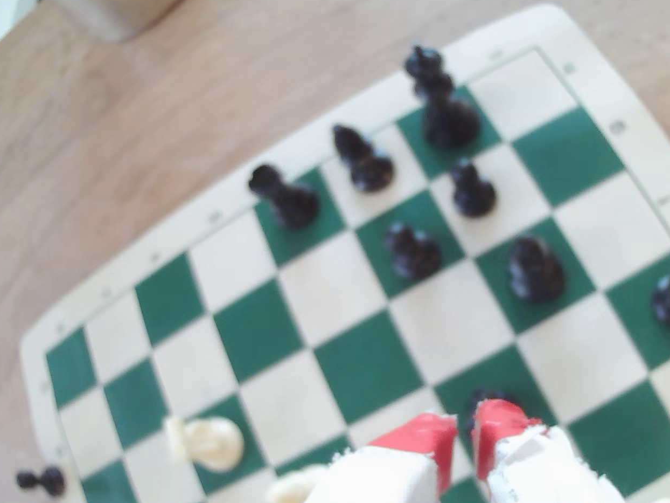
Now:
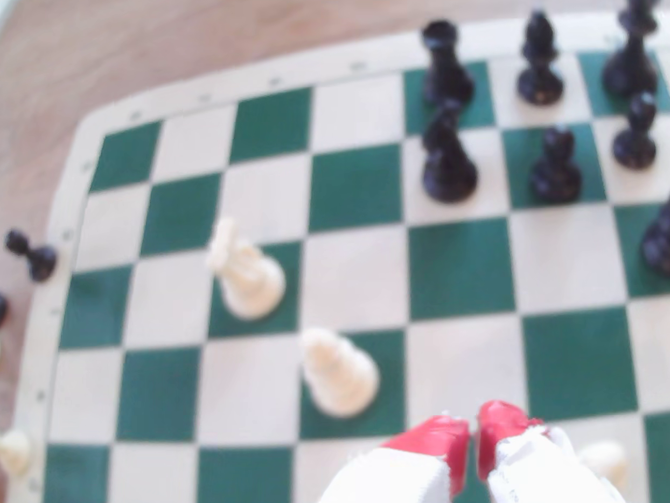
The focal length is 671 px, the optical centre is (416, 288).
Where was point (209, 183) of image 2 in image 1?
[144, 369]
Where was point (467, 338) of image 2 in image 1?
[396, 424]
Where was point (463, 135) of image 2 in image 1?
[322, 249]
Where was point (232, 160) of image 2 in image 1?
[153, 343]
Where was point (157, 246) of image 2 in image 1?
[131, 436]
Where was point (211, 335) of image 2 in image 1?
[207, 492]
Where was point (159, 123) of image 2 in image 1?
[82, 329]
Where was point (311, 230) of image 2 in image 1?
[239, 381]
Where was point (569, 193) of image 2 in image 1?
[431, 265]
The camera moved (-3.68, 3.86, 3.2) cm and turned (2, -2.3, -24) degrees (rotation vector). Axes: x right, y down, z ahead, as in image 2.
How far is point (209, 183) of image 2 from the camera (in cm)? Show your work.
In image 1: (144, 369)
Lens distortion: too large to triangulate
Estimated depth ≈ 26.1 cm
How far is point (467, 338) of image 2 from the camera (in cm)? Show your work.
In image 1: (396, 424)
Lens distortion: small
Without the rotation = (396, 424) rotated by (-2, 2.3, 24) degrees = (363, 433)
Disparity in x = 363 - 467 = -104 px
Pixels from centre = 363 - 416 = -53 px
Depth = (focal length * move right - pixels from centre * move ahead) / disparity = (671 * (-3.68) - (-53) * 3.2) / (-104) = (-2469.28 - (-169.6)) / (-104) = -2299.68 / (-104) = 22.1 cm
